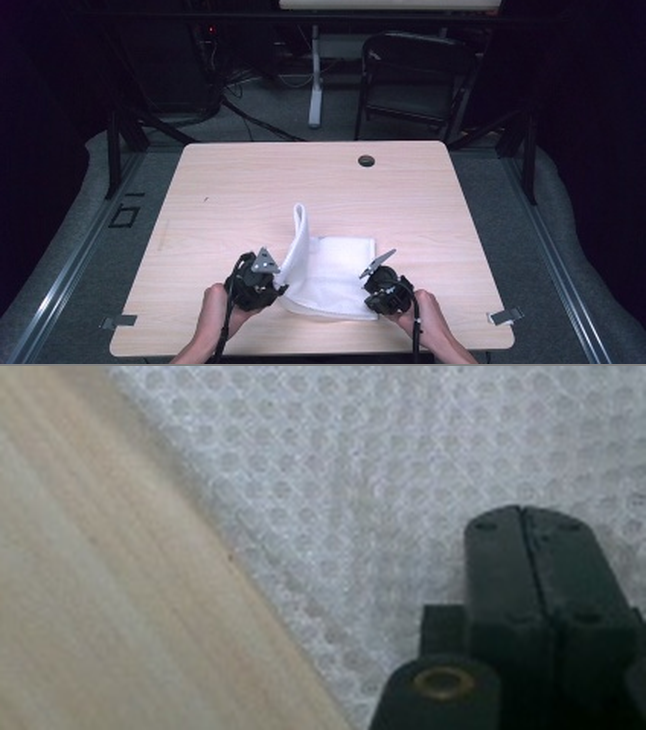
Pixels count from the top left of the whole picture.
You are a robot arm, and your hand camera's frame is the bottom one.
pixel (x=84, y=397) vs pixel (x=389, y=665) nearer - Pixel (x=389, y=665)
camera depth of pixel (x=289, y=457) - 100 mm
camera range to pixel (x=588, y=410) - 92 mm
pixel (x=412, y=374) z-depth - 98 mm
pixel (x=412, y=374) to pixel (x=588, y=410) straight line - 24 mm
